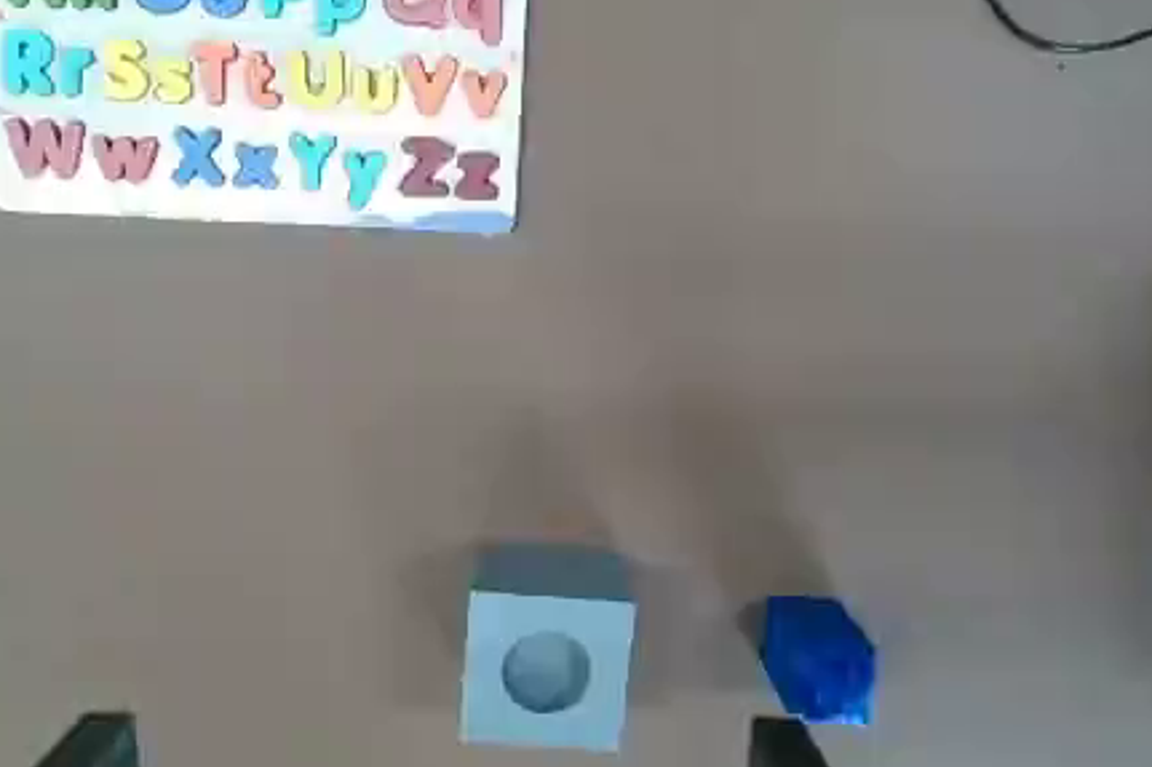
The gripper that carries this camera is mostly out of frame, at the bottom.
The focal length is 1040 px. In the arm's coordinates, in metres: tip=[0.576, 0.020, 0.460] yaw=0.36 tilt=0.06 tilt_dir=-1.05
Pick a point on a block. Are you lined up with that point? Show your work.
Block: pixel (549, 669)
Going straight down, the gripper lands at: (496, 341)
Error right in the image ≈ 0.028 m
Error up in the image ≈ -0.178 m
Image right, in the arm's axes = (cos(yaw), sin(yaw)) = (cos(0.36), sin(0.36)) = (0.936, 0.352)
Image up, in the arm's axes = (-sin(yaw), cos(yaw)) = (-0.352, 0.936)
Move = error right · image right + error up · image up = 0.028 · (0.936, 0.352) + (-0.178) · (-0.352, 0.936) = (0.089, -0.157) m
New position = tip + move = (0.576, 0.020) + (0.089, -0.157) = (0.665, -0.137) m
Length of the move = √(0.089² + (-0.157)²) = 0.180 m
Lined up (within 0.02 m)? 0.180 ≥ 0.02, so no
